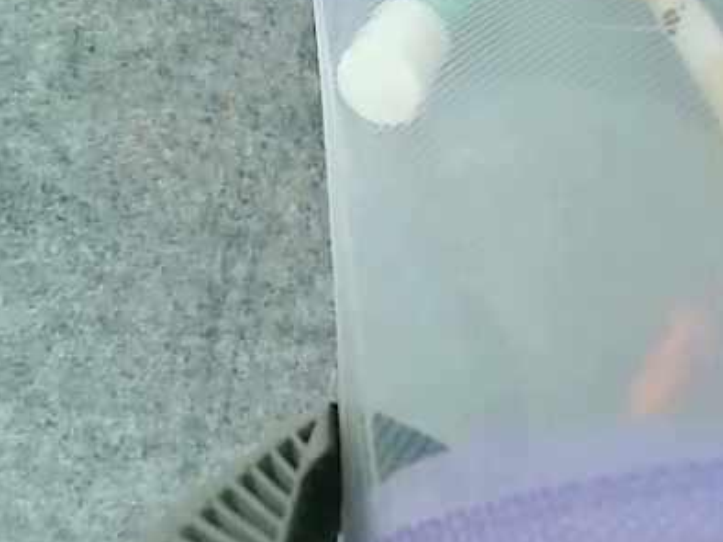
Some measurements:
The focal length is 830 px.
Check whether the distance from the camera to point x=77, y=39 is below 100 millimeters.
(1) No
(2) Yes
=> 1
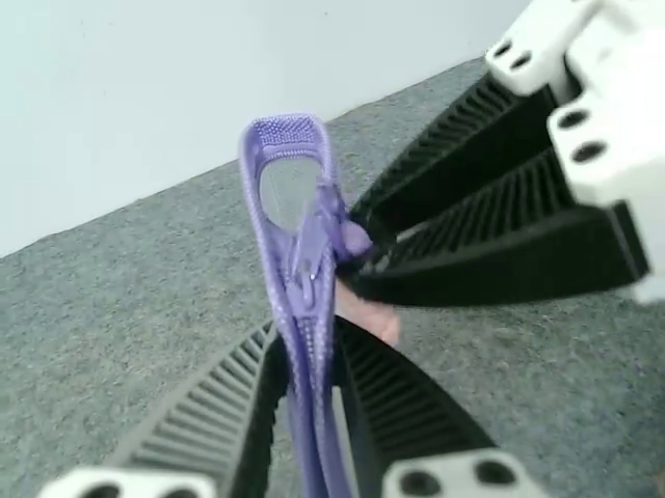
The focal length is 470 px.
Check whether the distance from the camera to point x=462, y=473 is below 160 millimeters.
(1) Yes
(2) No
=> 1
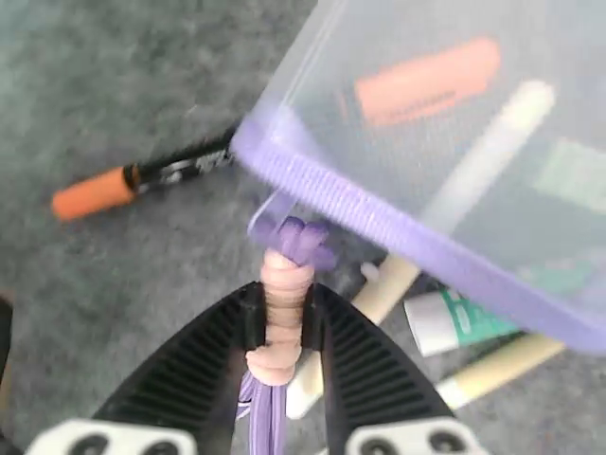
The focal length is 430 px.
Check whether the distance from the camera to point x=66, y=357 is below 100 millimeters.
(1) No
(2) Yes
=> 1
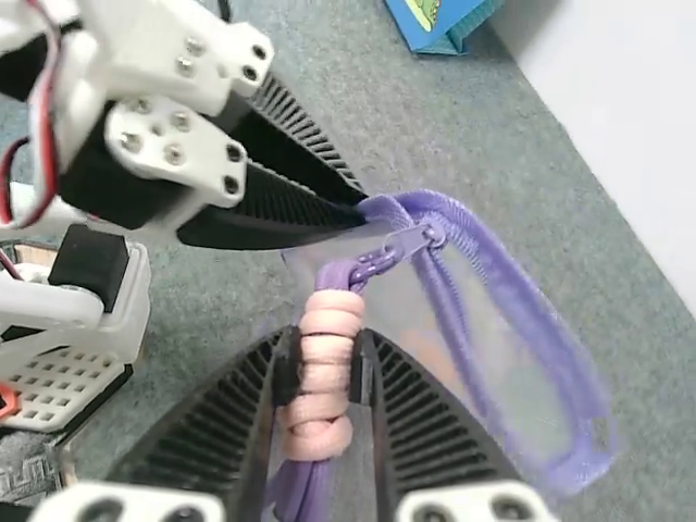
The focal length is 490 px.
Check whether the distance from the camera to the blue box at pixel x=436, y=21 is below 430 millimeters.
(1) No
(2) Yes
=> 1
